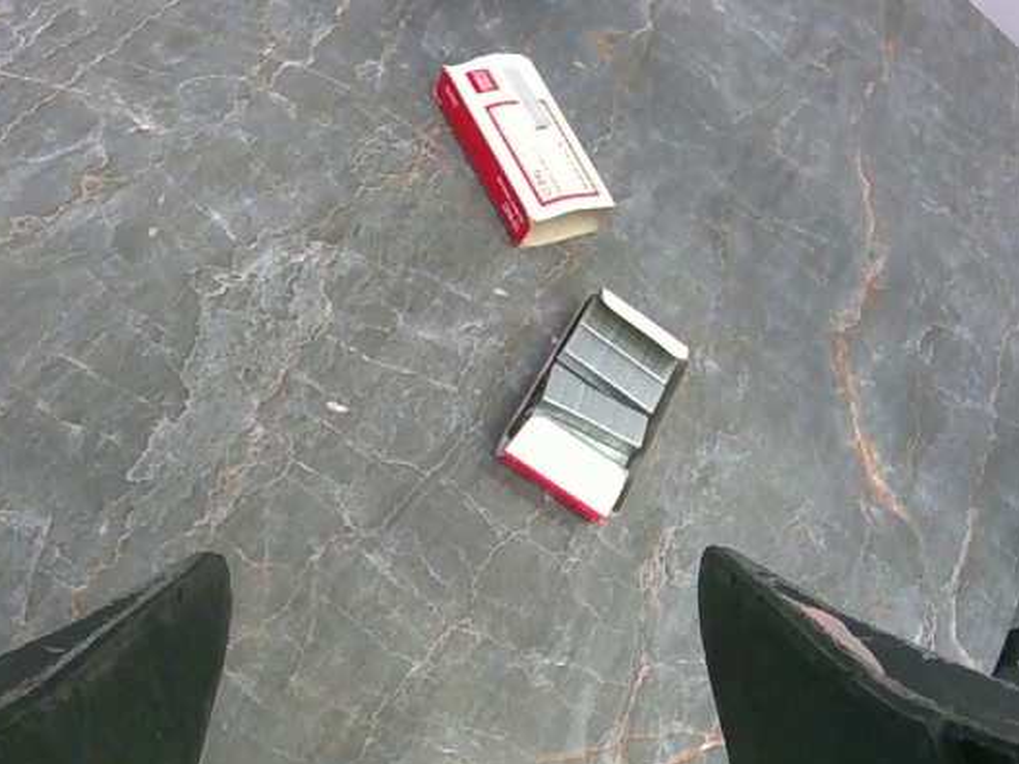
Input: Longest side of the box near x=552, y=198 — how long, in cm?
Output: 7.1cm
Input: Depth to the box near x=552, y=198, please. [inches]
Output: 11.0in
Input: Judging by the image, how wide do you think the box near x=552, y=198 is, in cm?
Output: 3.6cm
